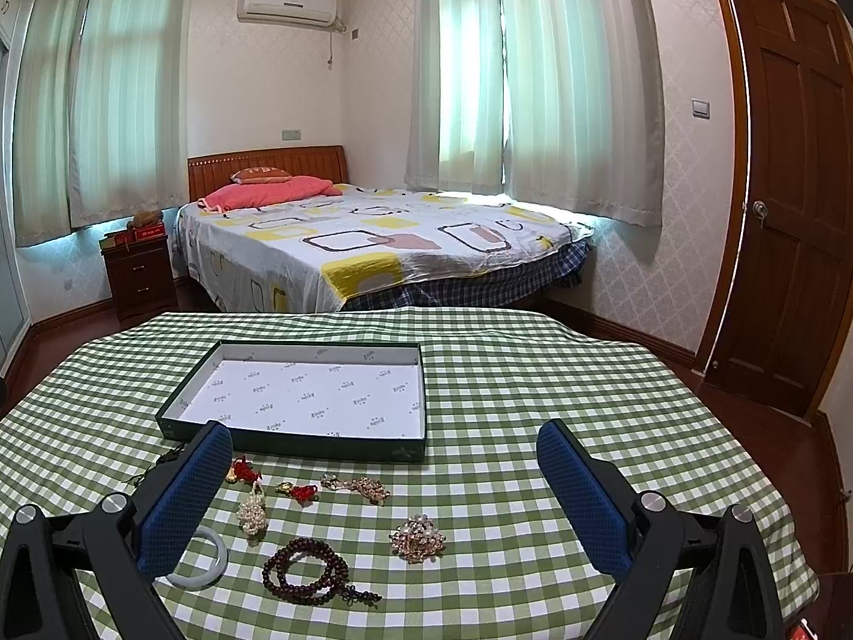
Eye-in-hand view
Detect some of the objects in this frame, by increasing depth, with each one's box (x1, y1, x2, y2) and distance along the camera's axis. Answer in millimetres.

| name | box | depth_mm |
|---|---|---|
| dark brown bead bracelet | [262, 538, 382, 605] | 242 |
| pearl brooch | [390, 514, 445, 563] | 281 |
| gold hair clip | [320, 473, 391, 506] | 342 |
| dark green box | [156, 340, 426, 463] | 483 |
| bed | [176, 146, 591, 313] | 988 |
| brown wooden nightstand | [102, 235, 178, 321] | 1965 |
| pink pillow | [198, 176, 342, 212] | 2142 |

